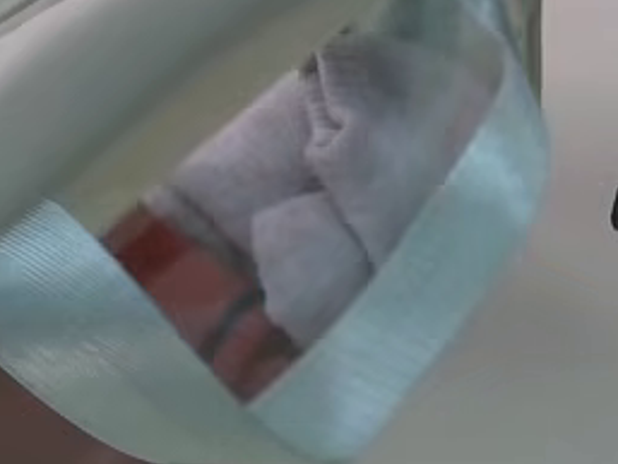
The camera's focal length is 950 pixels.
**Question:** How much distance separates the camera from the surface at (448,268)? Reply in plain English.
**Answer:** In camera coordinates, the surface at (448,268) has a depth of 0.224 meters.

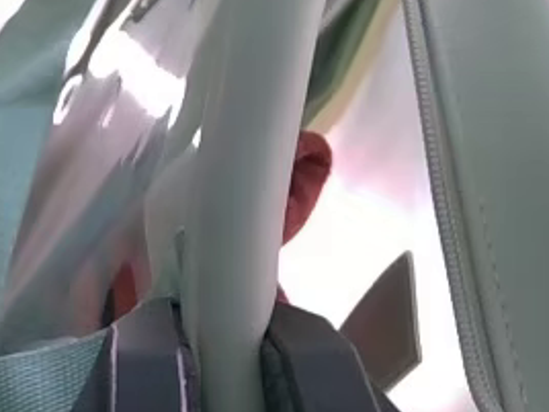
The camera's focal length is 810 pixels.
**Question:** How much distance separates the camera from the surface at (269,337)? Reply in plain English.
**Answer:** In camera coordinates, the surface at (269,337) has a depth of 0.079 meters.

